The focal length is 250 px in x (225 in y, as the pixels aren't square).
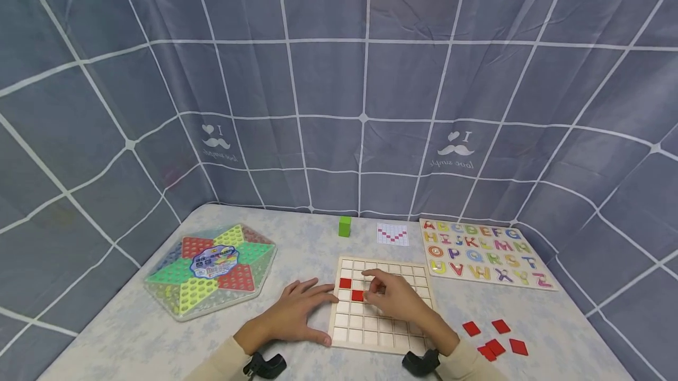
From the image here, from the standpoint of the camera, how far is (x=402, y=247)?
0.680 metres

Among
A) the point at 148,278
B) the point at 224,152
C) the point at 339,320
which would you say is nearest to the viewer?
the point at 339,320

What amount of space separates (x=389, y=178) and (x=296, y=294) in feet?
1.258

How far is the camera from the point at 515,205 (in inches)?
27.89

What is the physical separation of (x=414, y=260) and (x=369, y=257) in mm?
115

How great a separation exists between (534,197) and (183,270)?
0.913 meters

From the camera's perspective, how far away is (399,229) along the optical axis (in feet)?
2.422

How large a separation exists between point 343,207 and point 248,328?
0.430 metres

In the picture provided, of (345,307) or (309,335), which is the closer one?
(309,335)

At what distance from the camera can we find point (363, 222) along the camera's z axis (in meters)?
0.756

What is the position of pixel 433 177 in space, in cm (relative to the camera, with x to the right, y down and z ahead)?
(24.5, -3.8, 67.5)

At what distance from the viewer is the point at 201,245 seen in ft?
2.095

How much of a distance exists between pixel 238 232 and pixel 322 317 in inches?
13.29

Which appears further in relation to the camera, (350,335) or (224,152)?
(224,152)

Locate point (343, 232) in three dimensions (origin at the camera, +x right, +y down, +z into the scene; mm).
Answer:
(2, 132, 696)

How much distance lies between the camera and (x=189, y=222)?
0.727 meters

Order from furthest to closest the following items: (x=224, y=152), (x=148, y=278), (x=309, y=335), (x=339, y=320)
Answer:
1. (x=224, y=152)
2. (x=148, y=278)
3. (x=339, y=320)
4. (x=309, y=335)

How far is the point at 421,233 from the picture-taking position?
727 millimetres

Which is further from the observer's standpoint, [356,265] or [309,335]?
[356,265]

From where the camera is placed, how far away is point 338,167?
2.199 feet

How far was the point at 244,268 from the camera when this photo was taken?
58.6 cm

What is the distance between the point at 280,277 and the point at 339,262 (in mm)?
144

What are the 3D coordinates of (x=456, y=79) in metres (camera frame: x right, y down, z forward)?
(0.231, -0.249, 0.506)
